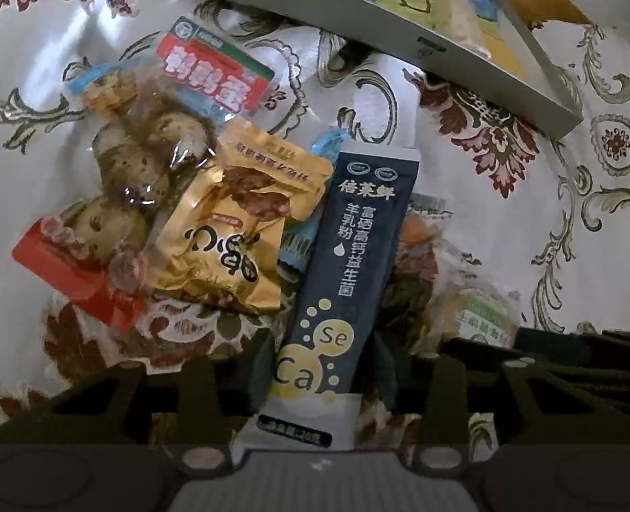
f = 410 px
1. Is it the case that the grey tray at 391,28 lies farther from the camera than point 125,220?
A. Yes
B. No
A
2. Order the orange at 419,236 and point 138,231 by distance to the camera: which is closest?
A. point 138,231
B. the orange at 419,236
A
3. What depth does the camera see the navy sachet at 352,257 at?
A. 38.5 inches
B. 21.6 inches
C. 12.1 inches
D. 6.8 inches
D
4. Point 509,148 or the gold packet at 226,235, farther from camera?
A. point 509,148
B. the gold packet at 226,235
A
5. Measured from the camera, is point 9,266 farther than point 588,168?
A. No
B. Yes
A
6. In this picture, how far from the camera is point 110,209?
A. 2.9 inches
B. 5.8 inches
B
